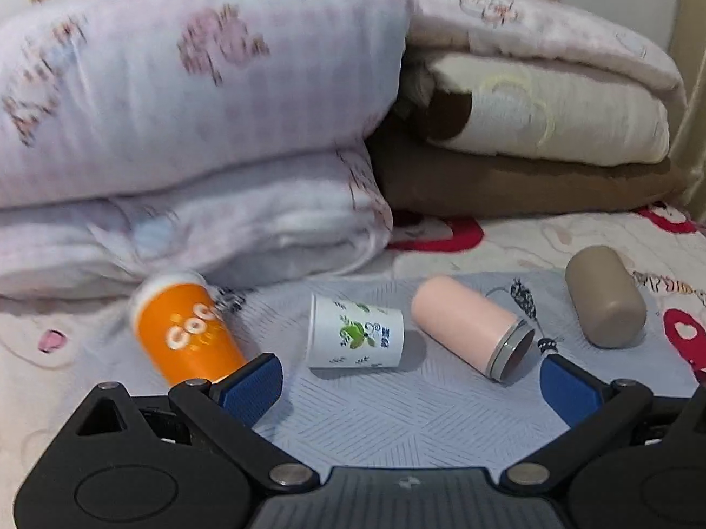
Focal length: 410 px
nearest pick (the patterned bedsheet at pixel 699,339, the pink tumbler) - the pink tumbler
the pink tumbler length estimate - 11.9 cm
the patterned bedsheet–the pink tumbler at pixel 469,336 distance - 38.7 cm
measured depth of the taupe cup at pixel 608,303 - 37.9 cm
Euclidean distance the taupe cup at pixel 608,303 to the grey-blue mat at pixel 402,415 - 23.6 cm
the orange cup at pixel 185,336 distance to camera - 28.1 cm
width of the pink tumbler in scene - 6.1 cm
